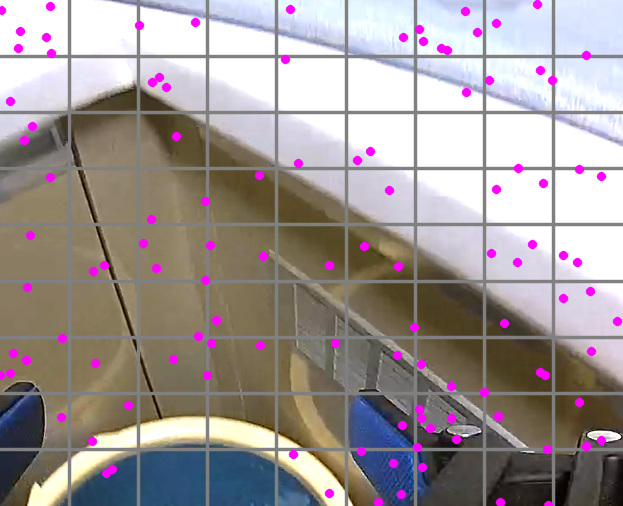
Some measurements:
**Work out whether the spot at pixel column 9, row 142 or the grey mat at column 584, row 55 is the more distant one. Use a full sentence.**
Seen from the camera, of the spot at pixel column 9, row 142 and the grey mat at column 584, row 55 the further one is the spot at pixel column 9, row 142.

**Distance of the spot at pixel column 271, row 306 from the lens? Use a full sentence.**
From the lens, the spot at pixel column 271, row 306 is about 44.9 centimetres away.

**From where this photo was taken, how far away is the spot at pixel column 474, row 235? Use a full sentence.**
The camera sees the spot at pixel column 474, row 235 at a depth of 22.9 centimetres.

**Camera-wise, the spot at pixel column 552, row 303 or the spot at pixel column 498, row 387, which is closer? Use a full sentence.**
The nearer to the camera, of the spot at pixel column 552, row 303 and the spot at pixel column 498, row 387, is the spot at pixel column 552, row 303.

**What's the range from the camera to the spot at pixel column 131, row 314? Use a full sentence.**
The distance from the camera to the spot at pixel column 131, row 314 comes out to 50.4 centimetres.

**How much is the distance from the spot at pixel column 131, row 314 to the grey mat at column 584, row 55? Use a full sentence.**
The real-world distance between the spot at pixel column 131, row 314 and the grey mat at column 584, row 55 is approximately 39.0 centimetres.

